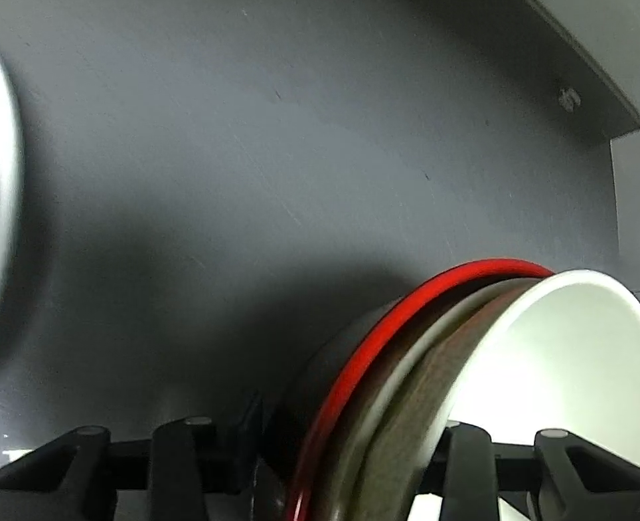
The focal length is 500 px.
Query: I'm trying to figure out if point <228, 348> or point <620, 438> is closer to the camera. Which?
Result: point <620, 438>
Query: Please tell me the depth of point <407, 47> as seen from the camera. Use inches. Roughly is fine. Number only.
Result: 13
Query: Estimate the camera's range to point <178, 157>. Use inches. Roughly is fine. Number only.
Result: 9
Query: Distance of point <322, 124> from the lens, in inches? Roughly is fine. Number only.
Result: 11
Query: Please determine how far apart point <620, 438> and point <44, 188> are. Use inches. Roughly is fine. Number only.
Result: 11
